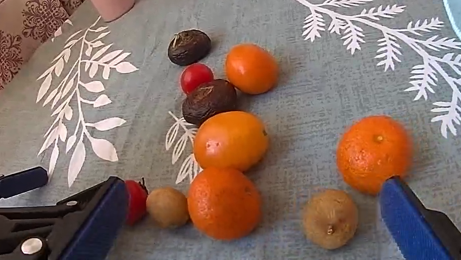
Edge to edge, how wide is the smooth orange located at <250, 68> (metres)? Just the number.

0.041

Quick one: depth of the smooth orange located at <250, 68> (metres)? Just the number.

0.217

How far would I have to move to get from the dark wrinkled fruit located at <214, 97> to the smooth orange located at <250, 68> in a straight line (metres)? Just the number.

0.033

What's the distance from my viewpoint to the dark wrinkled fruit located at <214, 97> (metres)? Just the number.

0.213

